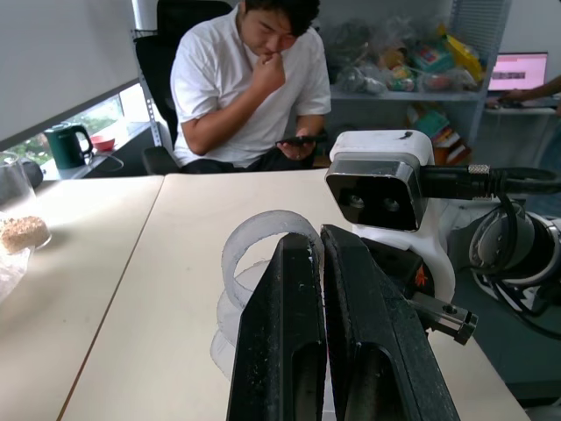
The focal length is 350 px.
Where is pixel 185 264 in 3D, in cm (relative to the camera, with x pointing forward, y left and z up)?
(44.1, 12.1, -6.4)

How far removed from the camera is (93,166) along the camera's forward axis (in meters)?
1.379

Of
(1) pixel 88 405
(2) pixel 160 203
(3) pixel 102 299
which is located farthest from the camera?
(2) pixel 160 203

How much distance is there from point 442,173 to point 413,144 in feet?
0.057

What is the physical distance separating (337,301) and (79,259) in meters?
0.467

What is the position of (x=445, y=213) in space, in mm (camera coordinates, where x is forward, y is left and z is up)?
(234, -113, 1)

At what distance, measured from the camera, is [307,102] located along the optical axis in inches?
44.82

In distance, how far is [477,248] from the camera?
24.7 cm

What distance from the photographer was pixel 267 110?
1049 mm

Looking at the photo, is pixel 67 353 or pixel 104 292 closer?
pixel 67 353

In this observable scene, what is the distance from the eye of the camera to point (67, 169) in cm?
135.3

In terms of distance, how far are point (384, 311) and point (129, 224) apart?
0.516 metres

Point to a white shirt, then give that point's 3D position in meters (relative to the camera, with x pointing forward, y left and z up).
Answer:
[246, 82], at (0.990, 0.097, 0.382)

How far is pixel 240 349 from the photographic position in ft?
0.200

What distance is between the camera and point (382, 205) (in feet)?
0.539

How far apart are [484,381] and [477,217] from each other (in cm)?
16.9

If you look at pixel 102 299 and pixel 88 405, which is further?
pixel 102 299

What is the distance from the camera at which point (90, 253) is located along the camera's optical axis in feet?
1.493
